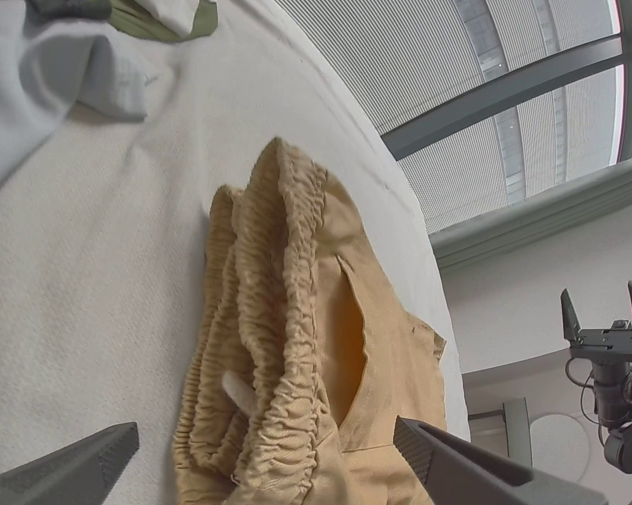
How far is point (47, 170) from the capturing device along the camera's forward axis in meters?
0.073

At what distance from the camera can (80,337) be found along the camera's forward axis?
0.066m

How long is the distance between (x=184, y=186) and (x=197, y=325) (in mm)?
74

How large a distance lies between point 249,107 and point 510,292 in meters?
2.093

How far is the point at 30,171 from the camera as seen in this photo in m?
0.066

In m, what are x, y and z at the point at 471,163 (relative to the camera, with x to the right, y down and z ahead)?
(0.853, -0.491, 1.421)

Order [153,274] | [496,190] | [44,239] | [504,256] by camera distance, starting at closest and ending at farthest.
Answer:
1. [44,239]
2. [153,274]
3. [496,190]
4. [504,256]

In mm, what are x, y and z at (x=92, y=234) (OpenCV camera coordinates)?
(-83, -9, 83)

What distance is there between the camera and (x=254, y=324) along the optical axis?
8.8 centimetres

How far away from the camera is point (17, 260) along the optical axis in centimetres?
5.6

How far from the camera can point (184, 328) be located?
0.335ft

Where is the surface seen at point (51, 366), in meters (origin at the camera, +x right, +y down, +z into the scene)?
(-0.080, 0.033, 0.054)

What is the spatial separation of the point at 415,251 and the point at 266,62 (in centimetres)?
56.3

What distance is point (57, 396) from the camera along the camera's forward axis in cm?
5.2

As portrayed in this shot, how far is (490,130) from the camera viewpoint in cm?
126.6

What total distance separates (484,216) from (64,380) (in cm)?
199.7

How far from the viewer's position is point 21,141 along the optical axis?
6.0cm

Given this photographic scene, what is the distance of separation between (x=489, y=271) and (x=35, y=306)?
7.375ft

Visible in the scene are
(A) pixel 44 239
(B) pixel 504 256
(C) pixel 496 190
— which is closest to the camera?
(A) pixel 44 239

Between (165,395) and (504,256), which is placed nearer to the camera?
(165,395)

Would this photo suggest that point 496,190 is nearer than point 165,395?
No

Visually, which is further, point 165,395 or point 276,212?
point 276,212

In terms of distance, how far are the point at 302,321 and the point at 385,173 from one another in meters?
0.714
